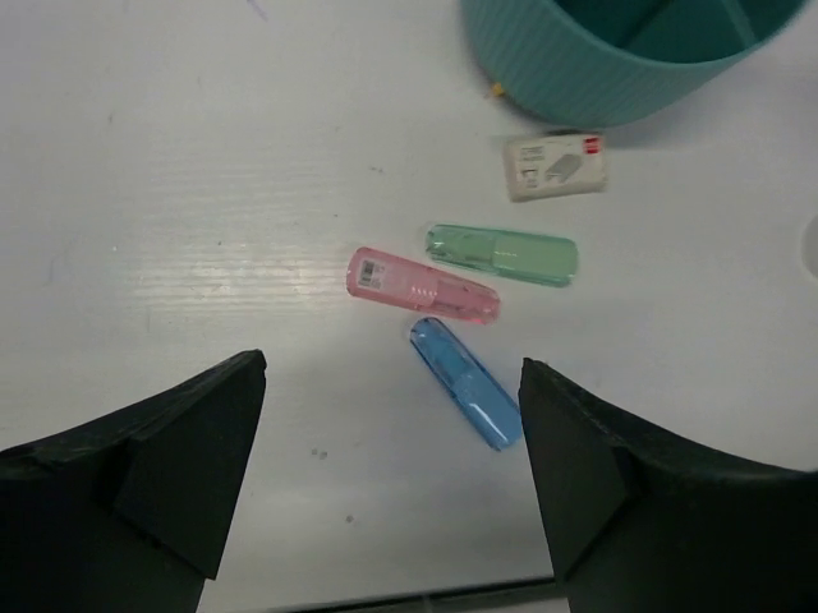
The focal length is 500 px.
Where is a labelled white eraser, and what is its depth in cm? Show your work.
Location: (557, 165)
Edge pixels: (505, 172), (605, 159)
Size in pixels = sqrt((605 - 505)^2 + (172 - 159)^2) = 101 px
Actual size ≈ 5.6 cm
Distance from the camera = focal length * actual size / size in pixels = 500 * 5.6 / 101 = 27.7 cm
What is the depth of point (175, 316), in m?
0.266
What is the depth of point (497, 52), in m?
0.246
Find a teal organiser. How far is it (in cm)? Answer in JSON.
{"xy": [589, 64], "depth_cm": 21.2}
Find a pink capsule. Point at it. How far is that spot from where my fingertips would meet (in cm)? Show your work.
Where the fingertips would meet: pixel (388, 367), depth ≈ 14.9 cm
Pink capsule: pixel (381, 277), depth ≈ 26.6 cm
Forward = object depth - fingertip depth = 26.6 - 14.9 = 11.7 cm
Right of the fingertips ≈ -0.8 cm
Down from the fingertips ≈ -3.4 cm
Distance = sqrt(forward^2 + right^2 + down^2) = sqrt(11.7^2 + (-0.8)^2 + (-3.4)^2) = 12.2 cm
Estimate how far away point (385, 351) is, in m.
0.279
